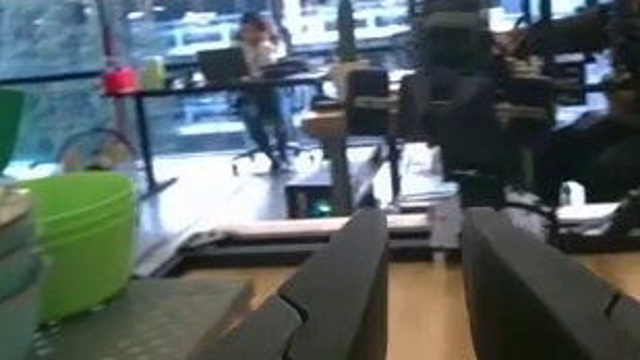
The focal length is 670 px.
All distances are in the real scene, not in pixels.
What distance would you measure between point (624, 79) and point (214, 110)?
3091 millimetres

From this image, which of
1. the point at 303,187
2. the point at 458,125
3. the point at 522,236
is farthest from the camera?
the point at 303,187

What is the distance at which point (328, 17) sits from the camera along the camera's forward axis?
4.371 m

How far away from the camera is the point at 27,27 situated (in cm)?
478.3

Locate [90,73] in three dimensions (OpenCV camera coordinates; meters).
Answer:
(-1.594, -0.751, 4.743)

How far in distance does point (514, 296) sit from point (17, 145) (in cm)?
530.7

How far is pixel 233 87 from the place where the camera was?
4.407 metres

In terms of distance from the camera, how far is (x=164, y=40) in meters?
4.638

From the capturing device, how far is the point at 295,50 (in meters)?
4.452

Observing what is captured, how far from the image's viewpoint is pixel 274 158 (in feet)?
14.876

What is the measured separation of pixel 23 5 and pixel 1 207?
501.5 centimetres

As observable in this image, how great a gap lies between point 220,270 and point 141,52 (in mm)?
4121

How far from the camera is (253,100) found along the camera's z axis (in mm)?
4499

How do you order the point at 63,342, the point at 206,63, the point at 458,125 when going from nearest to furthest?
1. the point at 63,342
2. the point at 458,125
3. the point at 206,63

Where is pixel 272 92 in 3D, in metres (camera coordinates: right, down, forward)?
(-0.306, -0.583, 4.412)

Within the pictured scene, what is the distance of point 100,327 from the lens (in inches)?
13.92

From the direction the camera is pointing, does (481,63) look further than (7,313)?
Yes

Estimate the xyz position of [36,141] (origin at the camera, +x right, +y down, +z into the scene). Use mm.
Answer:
(-2002, -282, 4883)

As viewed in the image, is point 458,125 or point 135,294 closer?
point 135,294

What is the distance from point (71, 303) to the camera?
0.366 meters

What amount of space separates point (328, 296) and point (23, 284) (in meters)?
0.227

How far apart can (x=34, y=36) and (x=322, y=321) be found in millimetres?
5226
